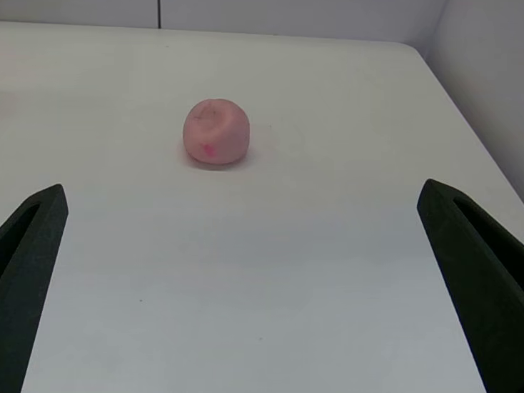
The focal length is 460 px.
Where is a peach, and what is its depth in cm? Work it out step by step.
Location: (217, 131)
Edges: (216, 98), (216, 166)
Size in pixels = 166 − 98 = 68 px
Real size ≈ 6.1 cm
Distance from the camera = focal length × real size / size in pixels = 460 × 6.1 / 68 = 41.3 cm
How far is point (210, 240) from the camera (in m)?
0.346
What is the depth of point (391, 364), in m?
0.269
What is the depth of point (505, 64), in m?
0.467
